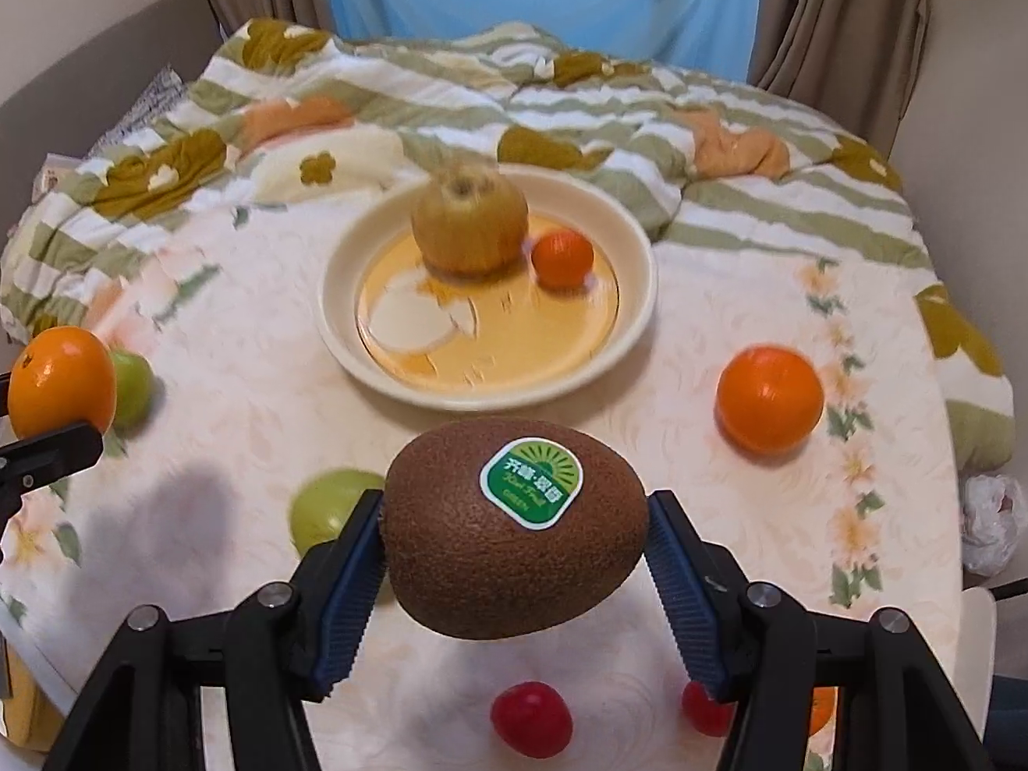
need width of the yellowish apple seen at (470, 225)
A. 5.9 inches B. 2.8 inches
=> B
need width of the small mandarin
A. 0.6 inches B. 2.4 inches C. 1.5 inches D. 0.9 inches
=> C
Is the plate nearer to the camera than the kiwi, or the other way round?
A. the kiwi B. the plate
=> A
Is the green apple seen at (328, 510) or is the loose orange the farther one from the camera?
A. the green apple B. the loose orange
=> B
